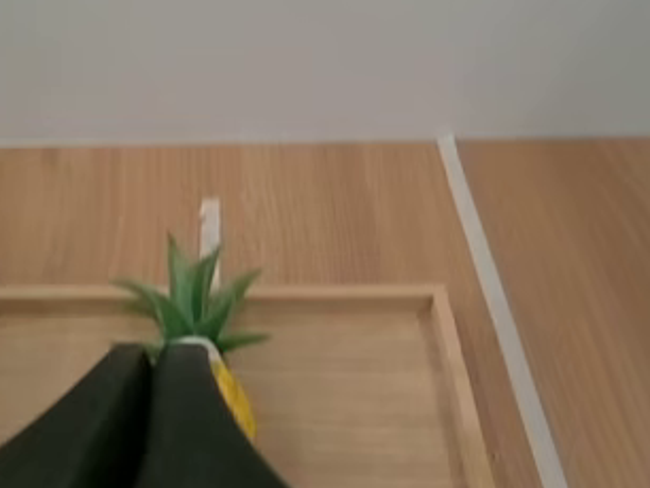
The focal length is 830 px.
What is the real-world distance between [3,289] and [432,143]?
30.3 centimetres

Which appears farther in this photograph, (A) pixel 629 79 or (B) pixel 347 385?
(A) pixel 629 79

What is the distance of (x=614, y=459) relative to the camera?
424 millimetres

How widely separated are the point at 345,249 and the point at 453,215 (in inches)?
3.03

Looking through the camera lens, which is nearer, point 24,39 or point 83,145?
point 24,39

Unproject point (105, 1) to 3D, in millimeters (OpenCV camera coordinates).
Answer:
(-133, -147, 477)

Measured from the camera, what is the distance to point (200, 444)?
0.087 m

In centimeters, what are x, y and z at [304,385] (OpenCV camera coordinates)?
(-1.1, 7.1, 43.0)

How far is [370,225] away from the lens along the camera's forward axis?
52.2 centimetres

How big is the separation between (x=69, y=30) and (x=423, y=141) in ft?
0.829

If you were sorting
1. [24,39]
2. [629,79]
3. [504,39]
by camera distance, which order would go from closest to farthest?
[24,39]
[504,39]
[629,79]

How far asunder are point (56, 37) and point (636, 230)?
383mm

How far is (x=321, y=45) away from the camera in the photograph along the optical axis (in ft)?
1.700

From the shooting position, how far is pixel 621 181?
0.564 m

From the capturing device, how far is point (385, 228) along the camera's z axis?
0.522 metres

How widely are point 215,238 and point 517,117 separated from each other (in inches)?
9.01

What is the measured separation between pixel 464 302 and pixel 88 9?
0.283m

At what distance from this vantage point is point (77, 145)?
1.830 ft

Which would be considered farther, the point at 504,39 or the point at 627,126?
the point at 627,126

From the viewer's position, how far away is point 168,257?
1.612ft

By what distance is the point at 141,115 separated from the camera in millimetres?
546

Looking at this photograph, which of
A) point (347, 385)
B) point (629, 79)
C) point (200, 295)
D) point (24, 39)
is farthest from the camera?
point (629, 79)

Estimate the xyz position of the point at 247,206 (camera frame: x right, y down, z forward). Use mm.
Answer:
(-50, -24, 527)
